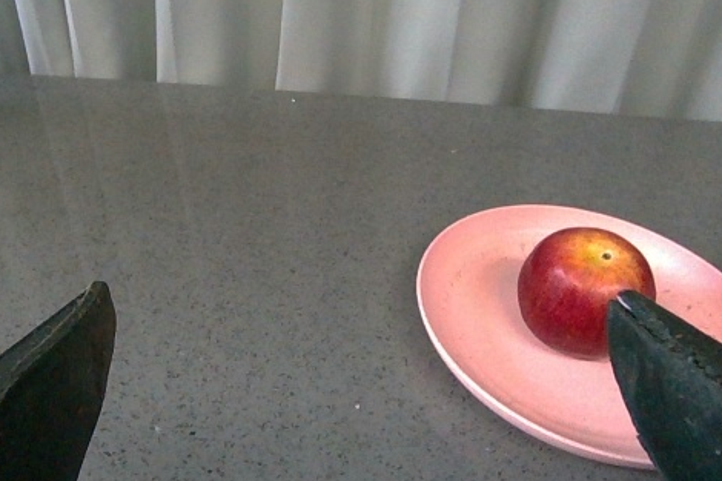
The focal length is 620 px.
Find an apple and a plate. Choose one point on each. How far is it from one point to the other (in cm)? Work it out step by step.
Apple: pixel (581, 266), depth ~ 36.5 cm
Plate: pixel (526, 389), depth ~ 37.3 cm
Offset in the image plane ~ 8.2 cm
Depth offset = 37.3 - 36.5 = 0.8 cm
Distance = sqrt(offset in the image plane**2 + depth offset**2) = sqrt(8.2**2 + 0.8**2) = 8.2 cm
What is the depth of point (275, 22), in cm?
73.2
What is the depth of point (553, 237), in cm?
39.2
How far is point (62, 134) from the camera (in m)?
0.67
